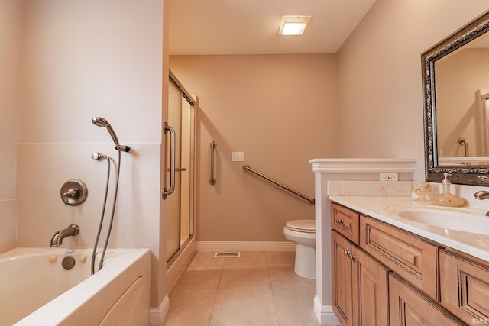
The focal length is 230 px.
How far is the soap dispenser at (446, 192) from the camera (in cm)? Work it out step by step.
Opposite edges: (448, 172), (448, 206)
Real size ~ 16.4 cm
Size in pixels = 206 - 172 = 34 px
Distance = focal length * real size / size in pixels = 230 * 16.4 / 34 = 110.9 cm
